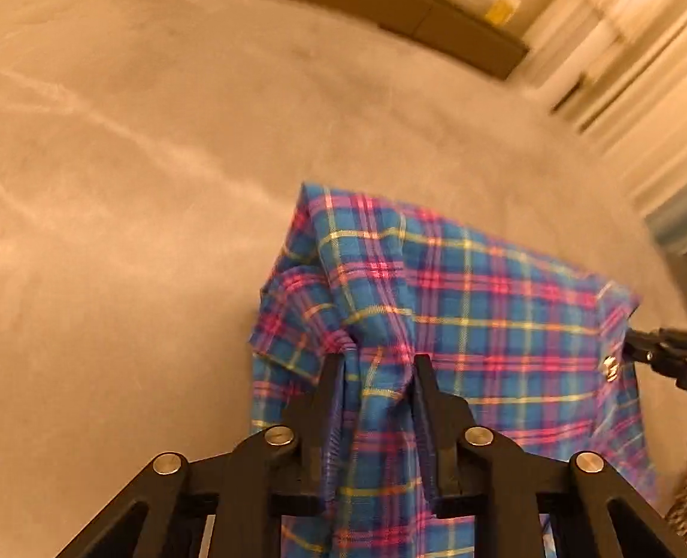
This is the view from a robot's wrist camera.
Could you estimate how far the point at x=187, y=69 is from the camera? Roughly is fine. 21 cm
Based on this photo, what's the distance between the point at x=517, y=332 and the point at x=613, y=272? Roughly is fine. 27 cm
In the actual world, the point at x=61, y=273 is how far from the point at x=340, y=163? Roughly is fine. 16 cm
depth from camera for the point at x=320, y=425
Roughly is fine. 8 cm
